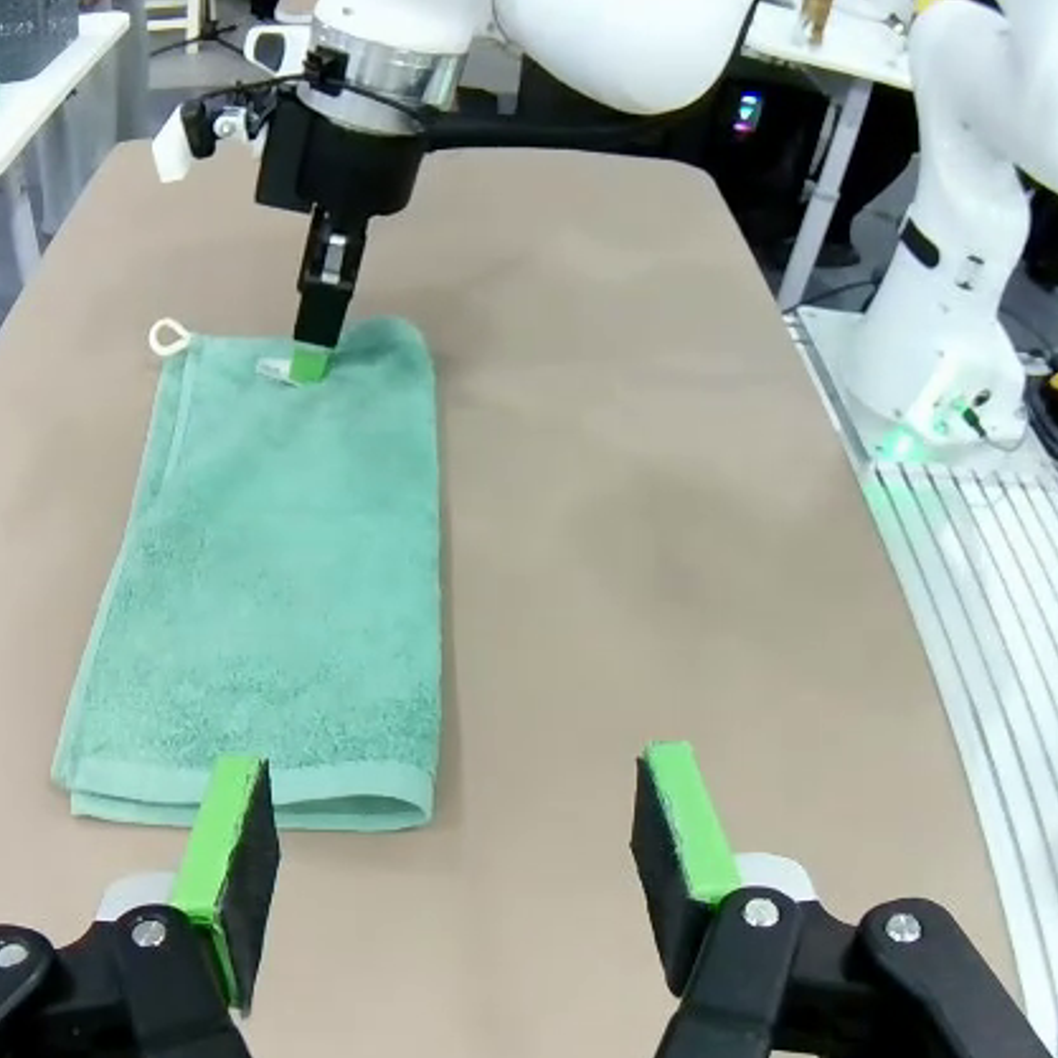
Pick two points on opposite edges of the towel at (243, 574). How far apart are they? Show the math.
True size ≈ 17.4 cm
Opposite edges: (112, 574), (437, 574)
Size in the image = 437 − 112 = 325 px
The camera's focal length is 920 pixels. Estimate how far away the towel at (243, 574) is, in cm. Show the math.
Depth = focal length × true size / size in the image = 920 × 17.4 / 325 = 49.3 cm
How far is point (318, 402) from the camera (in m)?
0.573
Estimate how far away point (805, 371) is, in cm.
64.5
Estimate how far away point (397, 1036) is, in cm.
33.2
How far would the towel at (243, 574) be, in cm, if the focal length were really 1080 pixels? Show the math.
Depth = focal length × true size / size in the image = 1080 × 17.4 / 325 = 57.8 cm
